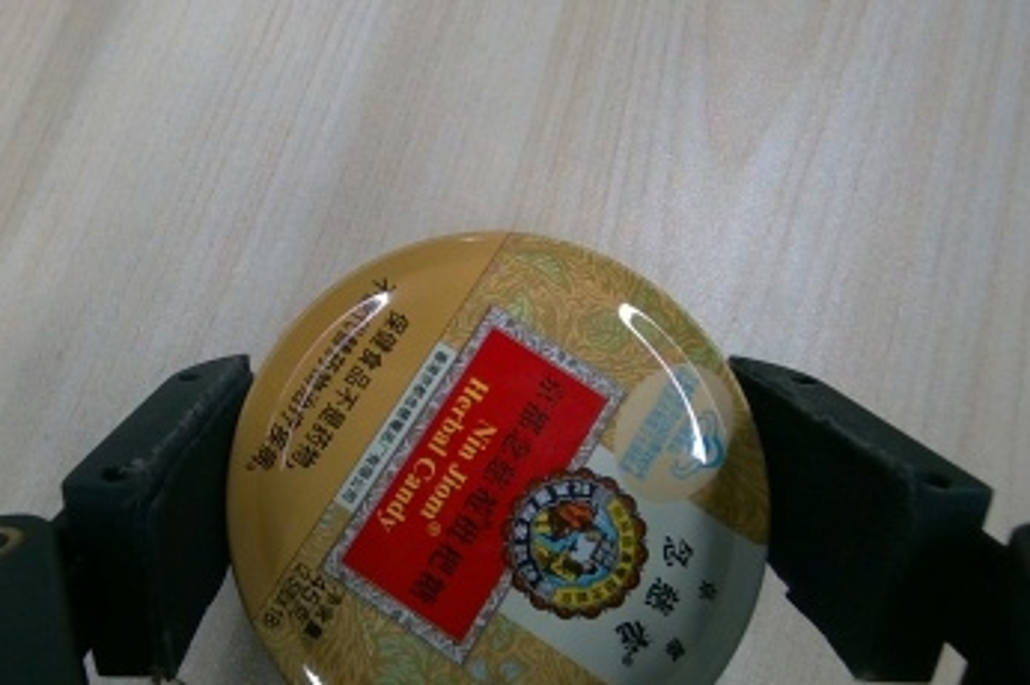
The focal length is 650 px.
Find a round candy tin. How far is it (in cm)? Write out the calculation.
Location: (495, 501)
Edges: (230, 474), (762, 468)
Apparent span = sqrt((762 - 230)^2 + (474 - 468)^2) = 532 px
Physical span ≈ 6.2 cm
Depth = focal length * physical span / apparent span = 650 * 6.2 / 532 = 7.6 cm
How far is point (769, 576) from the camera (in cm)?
10.4
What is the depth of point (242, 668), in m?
0.10
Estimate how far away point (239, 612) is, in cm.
10.0
